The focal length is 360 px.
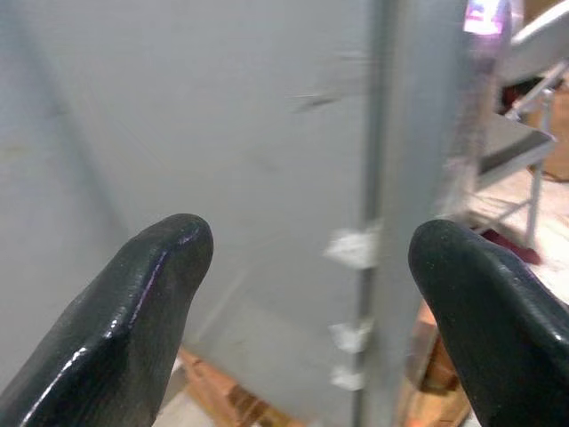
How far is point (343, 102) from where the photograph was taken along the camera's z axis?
21.3 centimetres

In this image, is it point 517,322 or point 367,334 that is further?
point 367,334

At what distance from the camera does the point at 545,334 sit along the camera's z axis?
2.32 inches

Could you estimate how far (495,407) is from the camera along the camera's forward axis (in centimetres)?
6.9

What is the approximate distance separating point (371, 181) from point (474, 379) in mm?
172

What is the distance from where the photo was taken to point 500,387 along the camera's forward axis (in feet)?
0.221

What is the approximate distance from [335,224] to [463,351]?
0.642 feet

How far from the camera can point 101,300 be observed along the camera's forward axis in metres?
0.063

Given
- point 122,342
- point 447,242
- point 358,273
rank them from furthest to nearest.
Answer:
point 358,273
point 447,242
point 122,342

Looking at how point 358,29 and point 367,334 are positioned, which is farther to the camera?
point 367,334

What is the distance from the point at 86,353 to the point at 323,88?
19.3 cm

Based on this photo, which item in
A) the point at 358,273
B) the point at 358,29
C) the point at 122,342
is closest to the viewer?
the point at 122,342

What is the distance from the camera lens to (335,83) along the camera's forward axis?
209 mm

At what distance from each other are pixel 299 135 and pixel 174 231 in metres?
0.175

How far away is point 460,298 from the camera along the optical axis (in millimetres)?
78

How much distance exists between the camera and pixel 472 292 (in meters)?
0.073

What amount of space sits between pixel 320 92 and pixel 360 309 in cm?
18.9

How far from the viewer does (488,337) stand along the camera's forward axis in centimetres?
6.9

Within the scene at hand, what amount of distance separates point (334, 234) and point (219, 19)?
16.9cm

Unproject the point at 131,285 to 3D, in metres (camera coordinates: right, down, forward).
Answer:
(-0.027, 0.013, 0.064)

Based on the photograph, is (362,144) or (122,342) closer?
(122,342)

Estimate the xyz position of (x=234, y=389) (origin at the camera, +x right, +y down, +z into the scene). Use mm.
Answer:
(-98, 329, 681)

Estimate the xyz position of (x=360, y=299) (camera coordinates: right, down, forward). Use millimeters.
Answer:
(63, 72, 307)
